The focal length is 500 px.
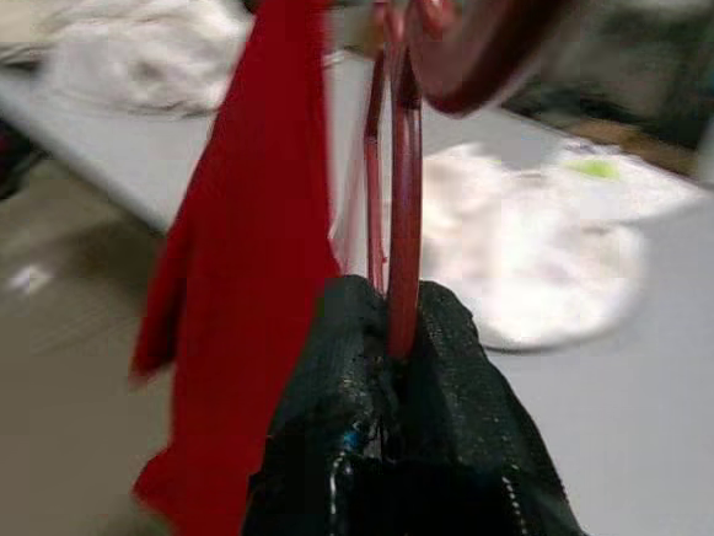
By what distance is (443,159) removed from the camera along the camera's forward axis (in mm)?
582

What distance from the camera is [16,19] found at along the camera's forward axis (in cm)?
72.6

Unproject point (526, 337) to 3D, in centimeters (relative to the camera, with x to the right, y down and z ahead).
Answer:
(12.4, 5.1, 36.9)

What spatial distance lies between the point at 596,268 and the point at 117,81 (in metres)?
0.597

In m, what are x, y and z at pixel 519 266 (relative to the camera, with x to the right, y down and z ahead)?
(0.133, -0.002, 0.411)

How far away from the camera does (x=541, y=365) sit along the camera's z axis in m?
0.367

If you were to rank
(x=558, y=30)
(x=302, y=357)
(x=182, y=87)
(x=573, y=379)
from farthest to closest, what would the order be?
(x=182, y=87)
(x=573, y=379)
(x=302, y=357)
(x=558, y=30)

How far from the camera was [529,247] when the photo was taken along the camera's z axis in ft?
1.429

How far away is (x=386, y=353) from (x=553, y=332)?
0.341 meters

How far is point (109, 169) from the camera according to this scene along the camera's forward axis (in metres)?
0.498

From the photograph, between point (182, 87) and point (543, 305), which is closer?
point (543, 305)

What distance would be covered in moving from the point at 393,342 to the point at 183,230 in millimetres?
228

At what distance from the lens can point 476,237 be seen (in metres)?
0.429

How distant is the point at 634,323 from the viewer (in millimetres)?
426

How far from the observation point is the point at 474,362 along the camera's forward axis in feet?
0.227

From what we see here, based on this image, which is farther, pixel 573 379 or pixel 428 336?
pixel 573 379

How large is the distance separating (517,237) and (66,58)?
62.0 centimetres

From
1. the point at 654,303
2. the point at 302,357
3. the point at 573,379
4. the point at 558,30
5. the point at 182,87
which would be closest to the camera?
the point at 558,30

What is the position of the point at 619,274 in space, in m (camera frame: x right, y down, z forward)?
(0.222, 0.006, 0.424)

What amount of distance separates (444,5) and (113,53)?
686mm

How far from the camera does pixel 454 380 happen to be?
6.5cm

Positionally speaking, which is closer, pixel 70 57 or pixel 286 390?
pixel 286 390

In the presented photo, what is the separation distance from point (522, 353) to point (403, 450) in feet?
1.105
